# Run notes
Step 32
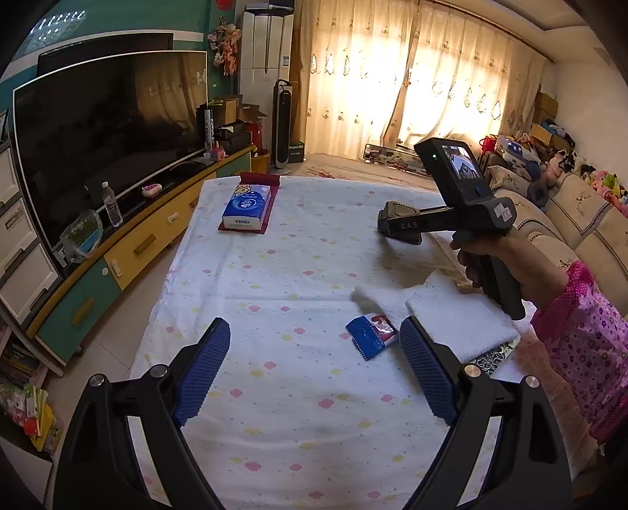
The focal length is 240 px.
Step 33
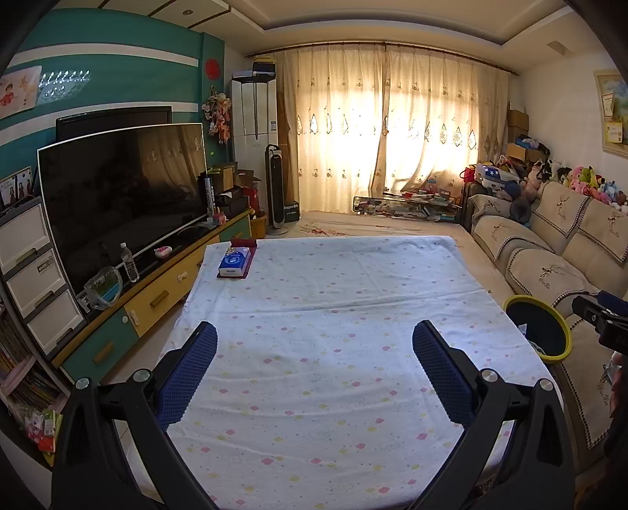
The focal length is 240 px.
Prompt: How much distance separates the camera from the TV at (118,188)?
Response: Approximately 108.7 cm.

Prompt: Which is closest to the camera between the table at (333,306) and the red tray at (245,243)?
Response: It looks like the table is nearer.

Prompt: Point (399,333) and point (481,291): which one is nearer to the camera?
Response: Point (399,333) is nearer the lens.

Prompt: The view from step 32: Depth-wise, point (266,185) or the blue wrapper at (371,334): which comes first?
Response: That's the blue wrapper at (371,334).

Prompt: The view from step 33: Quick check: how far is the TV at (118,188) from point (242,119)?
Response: It comes to 159.6 cm.

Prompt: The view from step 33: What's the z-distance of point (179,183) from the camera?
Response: 163.8 cm or so.

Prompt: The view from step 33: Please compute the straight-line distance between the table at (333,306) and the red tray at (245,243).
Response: My estimate is 28.7 cm.

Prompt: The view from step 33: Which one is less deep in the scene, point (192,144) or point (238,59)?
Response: That's point (192,144).

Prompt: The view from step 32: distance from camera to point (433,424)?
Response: About 14.3 cm from the camera.

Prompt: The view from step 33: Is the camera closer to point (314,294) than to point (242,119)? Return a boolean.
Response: True

